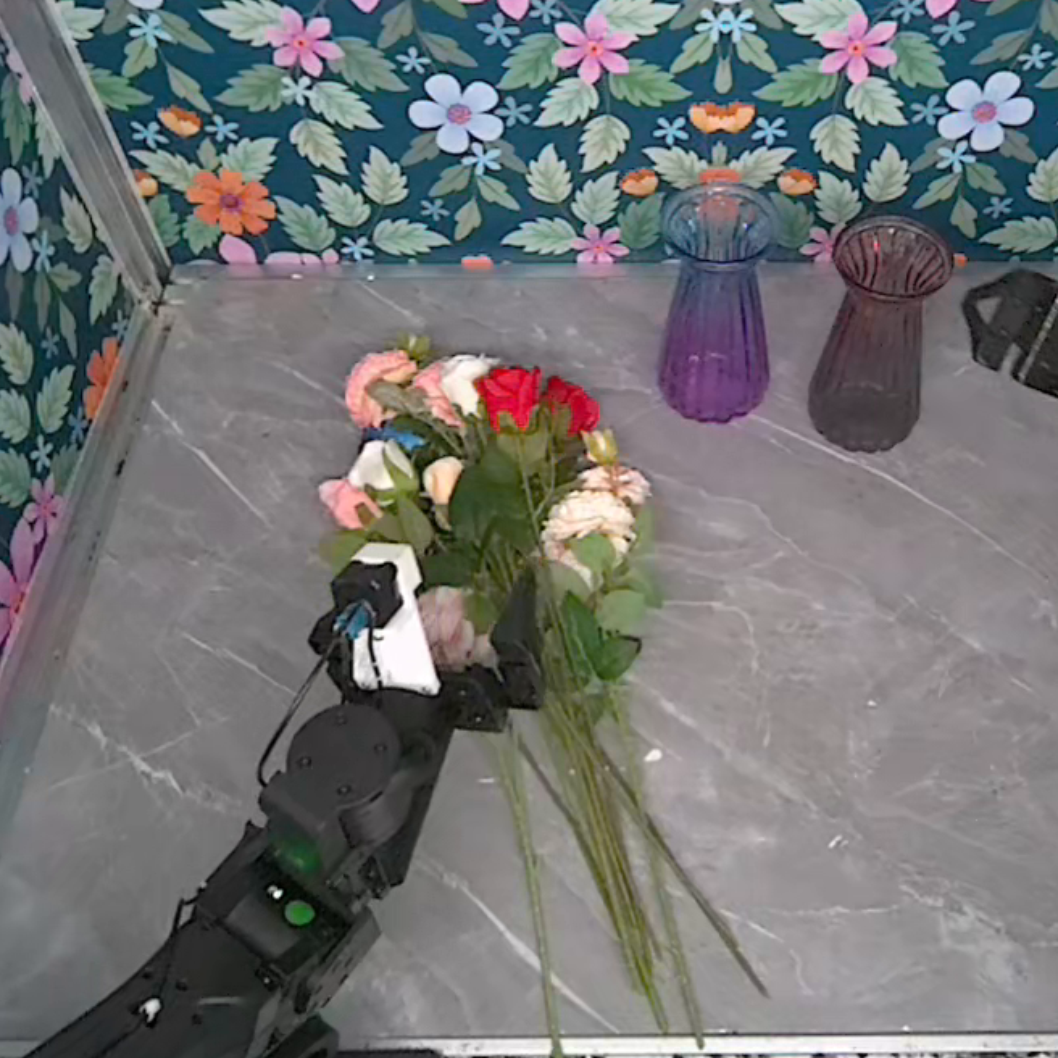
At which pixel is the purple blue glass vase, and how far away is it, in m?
(713, 324), 0.998 m
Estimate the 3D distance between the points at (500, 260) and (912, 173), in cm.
43.4
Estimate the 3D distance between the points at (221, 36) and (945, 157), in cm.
68.4
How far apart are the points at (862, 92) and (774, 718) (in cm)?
56.8
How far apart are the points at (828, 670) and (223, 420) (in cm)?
59.9
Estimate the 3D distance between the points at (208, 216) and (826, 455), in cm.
67.1
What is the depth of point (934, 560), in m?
1.013
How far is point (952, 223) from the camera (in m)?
1.220
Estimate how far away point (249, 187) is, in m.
1.178
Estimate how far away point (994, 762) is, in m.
0.901
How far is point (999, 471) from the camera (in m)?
1.076
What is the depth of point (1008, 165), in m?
1.167
